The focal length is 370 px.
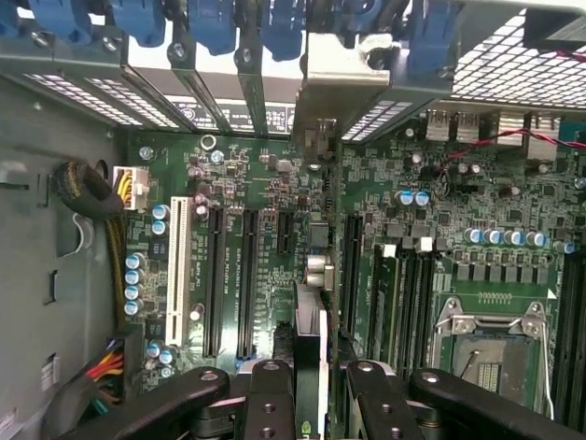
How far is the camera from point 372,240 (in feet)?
0.743

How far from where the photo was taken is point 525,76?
0.491 feet

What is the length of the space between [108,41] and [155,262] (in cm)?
13.9

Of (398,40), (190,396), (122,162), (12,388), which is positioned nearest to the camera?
(190,396)

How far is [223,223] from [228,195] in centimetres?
1.7

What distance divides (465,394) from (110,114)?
0.186m

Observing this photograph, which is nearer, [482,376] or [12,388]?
[12,388]

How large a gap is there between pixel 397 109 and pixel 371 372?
0.310ft

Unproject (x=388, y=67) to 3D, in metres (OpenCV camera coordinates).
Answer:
(0.029, -0.047, 0.112)

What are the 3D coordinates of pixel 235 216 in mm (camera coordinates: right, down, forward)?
(-35, -2, 222)

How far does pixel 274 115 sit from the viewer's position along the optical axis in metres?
0.170

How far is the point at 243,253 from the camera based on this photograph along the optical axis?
0.729ft

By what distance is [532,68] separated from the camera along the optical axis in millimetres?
141

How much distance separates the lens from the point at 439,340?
0.752 feet

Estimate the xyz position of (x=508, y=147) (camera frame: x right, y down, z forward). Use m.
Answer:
(0.120, -0.041, 0.204)

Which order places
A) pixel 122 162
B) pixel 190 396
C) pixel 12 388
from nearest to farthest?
pixel 190 396
pixel 12 388
pixel 122 162

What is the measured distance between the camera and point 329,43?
0.353 feet

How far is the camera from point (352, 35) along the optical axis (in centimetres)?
10.8

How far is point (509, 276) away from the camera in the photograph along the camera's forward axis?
0.224 meters

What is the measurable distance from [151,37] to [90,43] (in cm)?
2.0

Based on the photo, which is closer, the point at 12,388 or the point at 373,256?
the point at 12,388

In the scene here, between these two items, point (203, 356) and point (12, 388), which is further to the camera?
point (203, 356)

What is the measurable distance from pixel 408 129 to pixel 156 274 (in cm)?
17.1
